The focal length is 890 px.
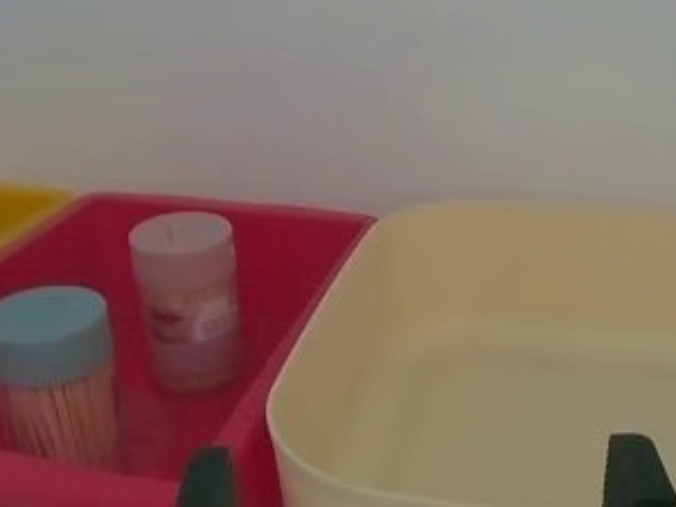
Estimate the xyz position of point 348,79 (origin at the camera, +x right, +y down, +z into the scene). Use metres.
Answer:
(0.007, -0.104, 0.535)

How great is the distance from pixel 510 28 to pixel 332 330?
21.1cm

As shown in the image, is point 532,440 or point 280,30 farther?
point 280,30

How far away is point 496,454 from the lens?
414mm

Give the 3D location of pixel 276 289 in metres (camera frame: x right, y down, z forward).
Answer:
(-0.035, 0.021, 0.510)

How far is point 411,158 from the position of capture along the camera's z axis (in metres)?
0.544

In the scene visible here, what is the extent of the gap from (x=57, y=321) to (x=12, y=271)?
11.9cm

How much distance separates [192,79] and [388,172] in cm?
13.7

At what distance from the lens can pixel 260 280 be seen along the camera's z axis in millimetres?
510

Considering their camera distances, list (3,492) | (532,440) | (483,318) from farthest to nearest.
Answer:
(483,318)
(532,440)
(3,492)

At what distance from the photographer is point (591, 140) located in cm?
50.0

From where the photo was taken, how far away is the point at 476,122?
519 millimetres

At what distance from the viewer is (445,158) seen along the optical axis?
537mm

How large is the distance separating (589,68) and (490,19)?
61mm

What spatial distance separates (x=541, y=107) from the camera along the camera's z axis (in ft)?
1.644

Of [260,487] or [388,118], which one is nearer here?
[260,487]

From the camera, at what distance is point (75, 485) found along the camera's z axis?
0.292 m
